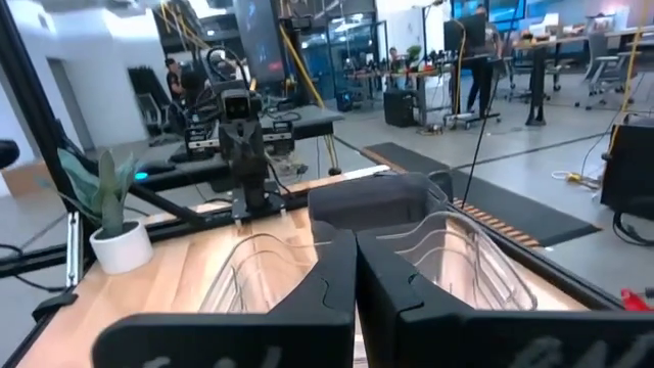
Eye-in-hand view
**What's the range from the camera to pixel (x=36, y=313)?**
55.6 cm

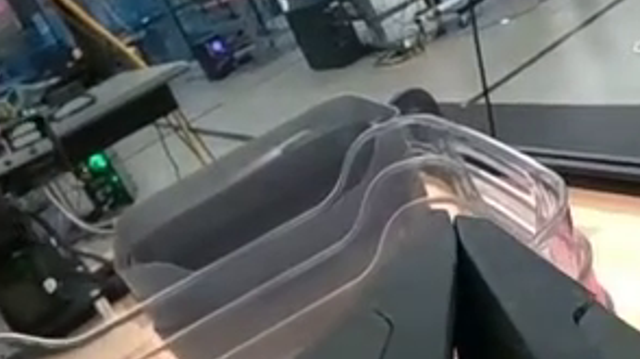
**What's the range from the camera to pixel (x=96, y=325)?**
72.9 cm

